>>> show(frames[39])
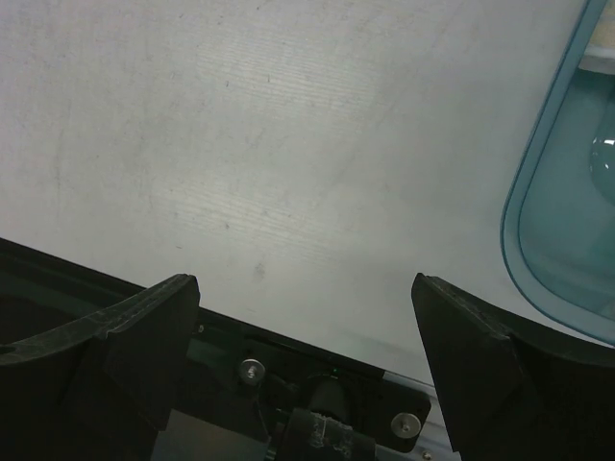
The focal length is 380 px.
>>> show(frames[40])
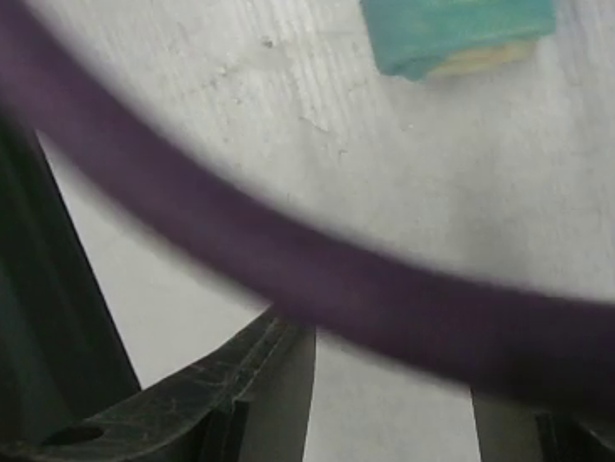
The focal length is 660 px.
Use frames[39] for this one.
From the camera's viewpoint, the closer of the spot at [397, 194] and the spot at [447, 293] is the spot at [447, 293].
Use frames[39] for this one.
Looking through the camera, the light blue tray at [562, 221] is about 0.321 m away.
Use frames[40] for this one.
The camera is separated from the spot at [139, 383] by 0.310 m.
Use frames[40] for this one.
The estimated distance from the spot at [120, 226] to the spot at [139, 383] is 0.074 m.
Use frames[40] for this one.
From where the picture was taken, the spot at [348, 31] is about 0.244 m away.
